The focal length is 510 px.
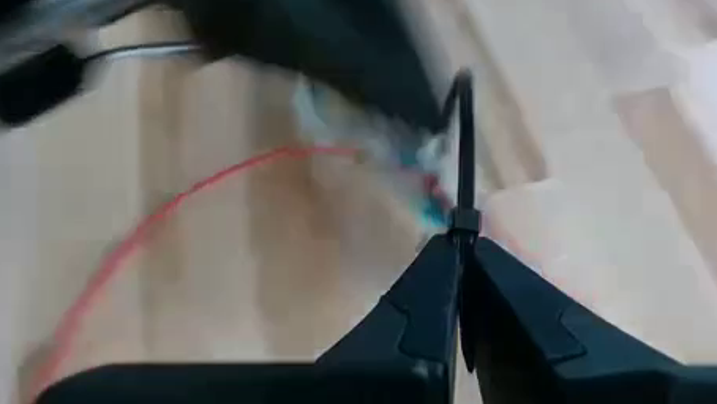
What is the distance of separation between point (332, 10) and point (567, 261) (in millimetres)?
137

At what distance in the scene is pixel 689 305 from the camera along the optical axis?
0.186 meters

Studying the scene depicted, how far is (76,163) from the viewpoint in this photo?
9.56 inches

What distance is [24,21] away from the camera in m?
0.130

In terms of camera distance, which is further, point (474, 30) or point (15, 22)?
point (474, 30)

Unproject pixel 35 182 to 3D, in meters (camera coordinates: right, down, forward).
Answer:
(-0.141, -0.009, 0.240)

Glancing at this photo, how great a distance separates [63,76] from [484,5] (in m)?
0.206

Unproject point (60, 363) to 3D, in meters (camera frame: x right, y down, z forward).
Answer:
(-0.107, 0.058, 0.200)

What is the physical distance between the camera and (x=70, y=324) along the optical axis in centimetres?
20.7

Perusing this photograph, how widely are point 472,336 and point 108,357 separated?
158mm

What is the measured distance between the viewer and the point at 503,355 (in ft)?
0.246

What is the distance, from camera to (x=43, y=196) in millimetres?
236

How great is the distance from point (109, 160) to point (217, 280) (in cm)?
8.2

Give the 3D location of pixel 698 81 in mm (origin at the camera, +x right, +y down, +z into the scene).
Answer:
(171, -61, 235)

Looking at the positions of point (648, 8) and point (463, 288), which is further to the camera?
point (648, 8)

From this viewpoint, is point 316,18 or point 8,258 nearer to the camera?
point 316,18

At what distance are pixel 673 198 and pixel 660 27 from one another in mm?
107

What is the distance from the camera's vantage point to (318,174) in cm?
22.9

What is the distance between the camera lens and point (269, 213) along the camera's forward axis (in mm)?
222

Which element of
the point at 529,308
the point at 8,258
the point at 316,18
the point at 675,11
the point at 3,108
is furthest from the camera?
the point at 675,11

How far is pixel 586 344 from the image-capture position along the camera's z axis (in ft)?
0.194

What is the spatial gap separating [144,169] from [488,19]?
0.187 m

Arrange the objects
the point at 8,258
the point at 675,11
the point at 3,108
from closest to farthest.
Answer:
the point at 3,108, the point at 8,258, the point at 675,11
